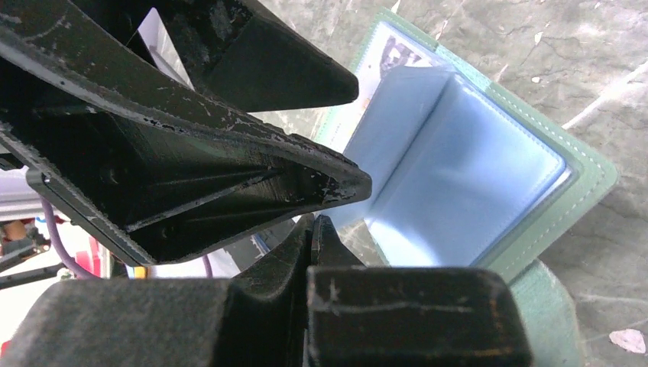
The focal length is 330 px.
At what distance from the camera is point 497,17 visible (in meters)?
0.153

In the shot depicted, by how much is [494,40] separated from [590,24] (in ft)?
0.119

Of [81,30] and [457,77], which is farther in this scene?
[457,77]

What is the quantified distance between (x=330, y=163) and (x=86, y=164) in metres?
0.067

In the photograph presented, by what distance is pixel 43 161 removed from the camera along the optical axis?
0.245ft

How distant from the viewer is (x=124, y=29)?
0.373 feet

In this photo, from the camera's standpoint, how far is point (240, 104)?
159mm

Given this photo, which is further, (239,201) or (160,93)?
(239,201)

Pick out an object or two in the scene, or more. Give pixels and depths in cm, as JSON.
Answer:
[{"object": "holder", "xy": [581, 164], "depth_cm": 12.9}]

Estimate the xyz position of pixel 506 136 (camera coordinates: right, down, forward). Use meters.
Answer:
(0.078, -0.020, 0.145)

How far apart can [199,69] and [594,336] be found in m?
0.199

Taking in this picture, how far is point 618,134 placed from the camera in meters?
0.123

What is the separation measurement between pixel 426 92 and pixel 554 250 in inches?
3.51

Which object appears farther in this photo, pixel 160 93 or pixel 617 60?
pixel 617 60

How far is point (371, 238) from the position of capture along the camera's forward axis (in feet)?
0.722

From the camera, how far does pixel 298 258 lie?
0.093 meters

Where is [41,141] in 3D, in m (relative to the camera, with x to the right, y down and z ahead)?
(-0.065, -0.009, 0.074)

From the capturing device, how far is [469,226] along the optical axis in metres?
0.160
